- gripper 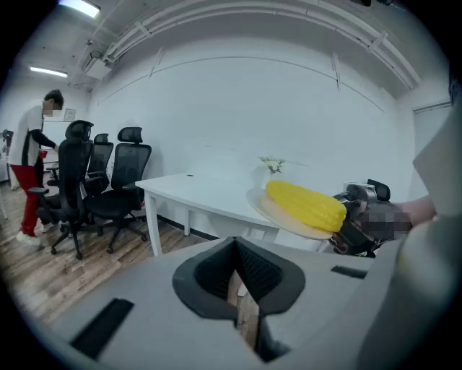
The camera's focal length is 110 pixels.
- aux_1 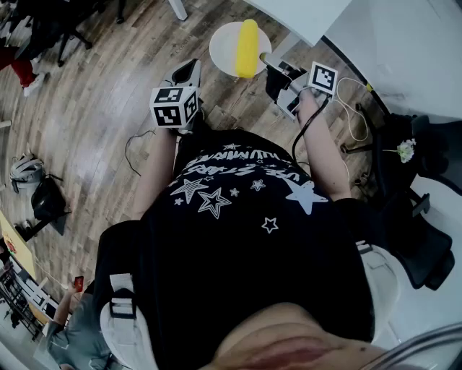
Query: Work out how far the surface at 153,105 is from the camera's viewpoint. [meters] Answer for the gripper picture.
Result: 1.124 m
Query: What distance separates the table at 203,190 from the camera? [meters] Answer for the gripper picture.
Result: 0.710 m
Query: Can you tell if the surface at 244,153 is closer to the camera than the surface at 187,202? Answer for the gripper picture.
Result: no
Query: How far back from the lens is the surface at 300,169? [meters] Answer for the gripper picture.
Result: 0.968 m
